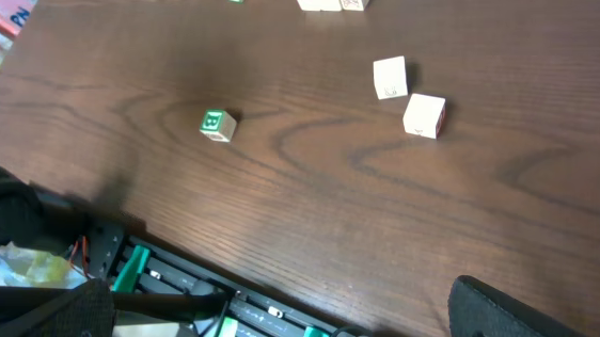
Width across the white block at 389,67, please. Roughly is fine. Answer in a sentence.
It's about 29 mm across.
